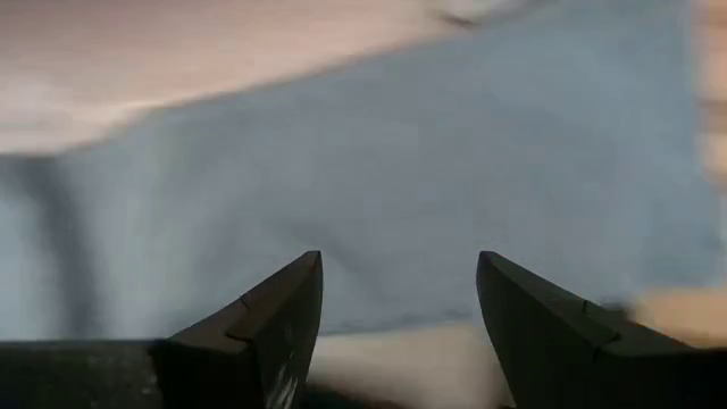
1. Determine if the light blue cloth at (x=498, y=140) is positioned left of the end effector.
no
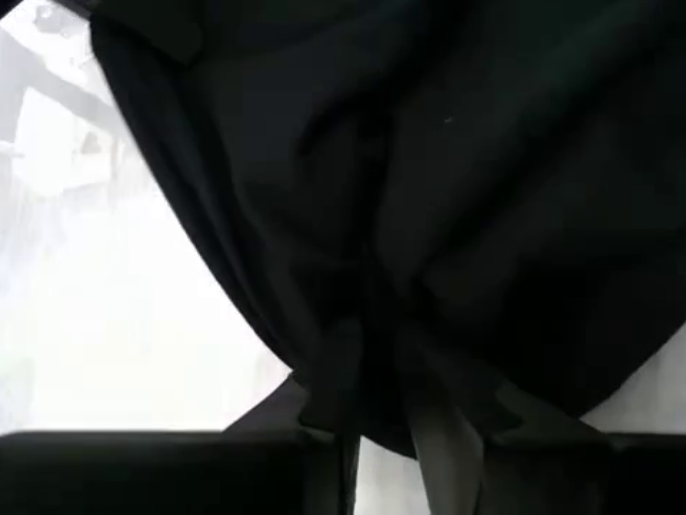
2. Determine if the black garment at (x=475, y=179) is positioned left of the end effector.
no
